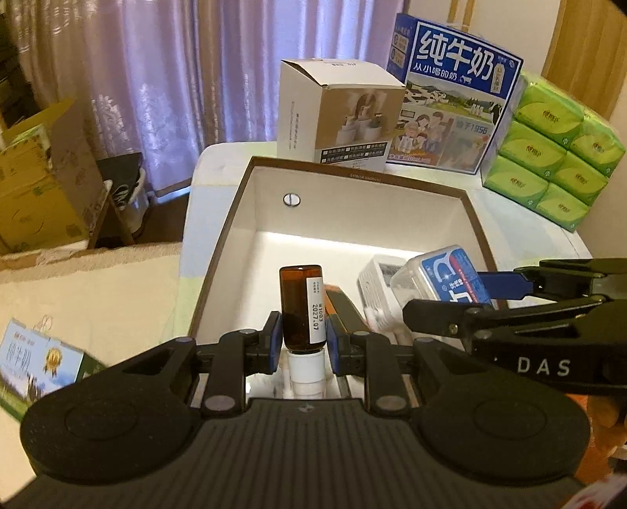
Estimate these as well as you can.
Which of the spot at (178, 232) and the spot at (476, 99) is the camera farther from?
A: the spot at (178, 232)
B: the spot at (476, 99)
A
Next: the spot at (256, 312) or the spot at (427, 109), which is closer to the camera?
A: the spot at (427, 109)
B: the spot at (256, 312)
B
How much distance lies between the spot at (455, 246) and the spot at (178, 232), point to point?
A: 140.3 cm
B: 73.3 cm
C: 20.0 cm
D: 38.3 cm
A
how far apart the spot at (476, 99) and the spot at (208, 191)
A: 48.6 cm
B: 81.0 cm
A
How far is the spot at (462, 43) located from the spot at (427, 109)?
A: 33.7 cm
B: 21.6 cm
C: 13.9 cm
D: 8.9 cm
C
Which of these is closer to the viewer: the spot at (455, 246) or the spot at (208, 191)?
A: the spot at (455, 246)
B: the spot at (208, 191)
A
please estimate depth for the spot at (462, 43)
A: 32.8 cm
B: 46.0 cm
A
